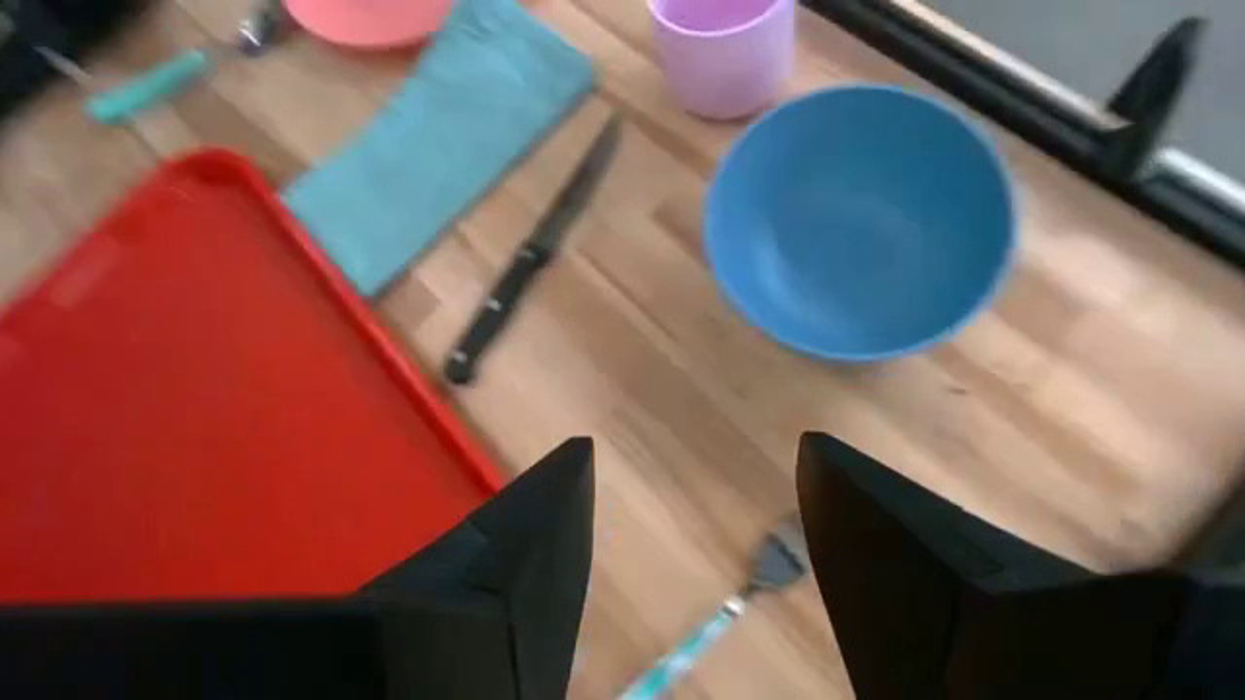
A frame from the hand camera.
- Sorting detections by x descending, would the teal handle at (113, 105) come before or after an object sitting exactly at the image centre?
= after
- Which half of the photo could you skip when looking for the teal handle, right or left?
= right
